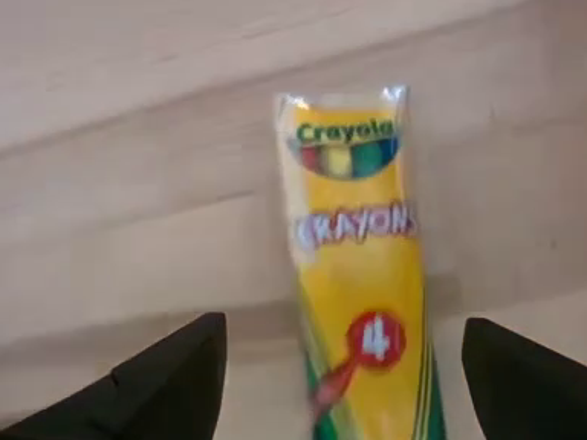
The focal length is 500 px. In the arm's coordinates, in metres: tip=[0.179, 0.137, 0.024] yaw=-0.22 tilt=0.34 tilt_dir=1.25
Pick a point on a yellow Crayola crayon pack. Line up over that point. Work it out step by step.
Yellow Crayola crayon pack: pixel (359, 275)
Going straight down, the gripper lands at: (333, 325)
Gap right in the picture ≈ 0.006 m
Gap up in the picture ≈ 0.013 m
Picture right, in the arm's axes = (cos(yaw), sin(yaw)) = (cos(-0.22), sin(-0.22)) = (0.976, -0.218)
Picture up, in the arm's axes = (-sin(yaw), cos(yaw)) = (0.218, 0.976)
Move = gap right · picture right + gap up · picture up = 0.006 · (0.976, -0.218) + 0.013 · (0.218, 0.976) = (0.009, 0.011) m
Goal = tip + move = (0.179, 0.137) + (0.009, 0.011) = (0.188, 0.148) m
Length of the move = √(0.009² + 0.011²) = 0.014 m
Already lined up (within 0.02 m)? 0.014 < 0.02, so yes
